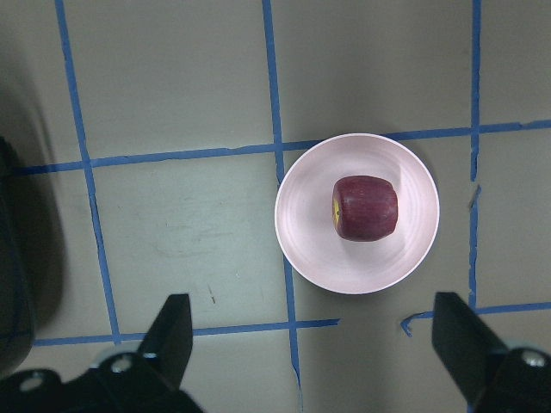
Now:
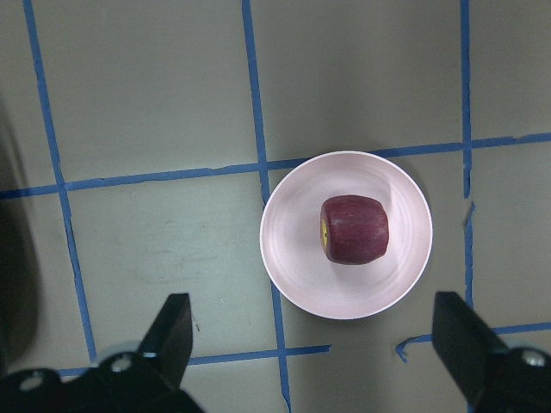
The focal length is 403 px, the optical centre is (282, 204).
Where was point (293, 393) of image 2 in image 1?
[302, 364]
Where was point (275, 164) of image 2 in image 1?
[290, 145]
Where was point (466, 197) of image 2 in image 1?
[472, 180]
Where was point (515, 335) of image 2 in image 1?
[516, 316]
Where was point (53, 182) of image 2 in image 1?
[79, 159]
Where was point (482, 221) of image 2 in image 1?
[487, 203]
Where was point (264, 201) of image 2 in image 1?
[279, 181]
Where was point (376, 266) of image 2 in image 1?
[385, 244]
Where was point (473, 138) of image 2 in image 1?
[481, 124]
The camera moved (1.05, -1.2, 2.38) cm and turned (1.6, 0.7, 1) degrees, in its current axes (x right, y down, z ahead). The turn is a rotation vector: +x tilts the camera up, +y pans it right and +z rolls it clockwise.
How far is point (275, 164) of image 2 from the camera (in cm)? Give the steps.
Same point in image 1: (290, 145)
Lens distortion: small
With the camera's turn undone = (290, 145) rotated by (-1.6, -0.7, -1) degrees = (284, 156)
Parallax in x = 284 − 275 = 9 px, too small to triangulate
Estimated depth ≈ 47.5 cm
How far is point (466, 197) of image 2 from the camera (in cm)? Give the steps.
Same point in image 1: (472, 180)
Lens distortion: small
With the camera's turn undone = (472, 180) rotated by (-1.6, -0.7, -1) degrees = (465, 188)
Parallax in y = 188 − 197 = -9 px, too small to triangulate
Estimated depth ≈ 48.2 cm
